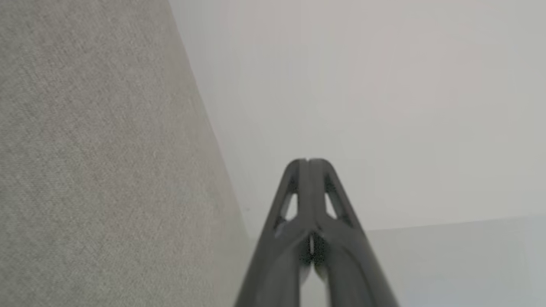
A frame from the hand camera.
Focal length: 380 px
i need the depth for the spot at x=165, y=146
Answer: 33.8cm
Does the camera see the spot at x=26, y=262 at a greater distance than the spot at x=77, y=153? (Y/N)
Answer: N
From the camera's point of view, is the spot at x=168, y=199 or the spot at x=210, y=204 farther away?
Answer: the spot at x=210, y=204
Please tell me the depth of the spot at x=168, y=93 as seen from the camera.
Answer: 35.7cm
Distance of the spot at x=156, y=148 from the lens?
Answer: 32.3cm
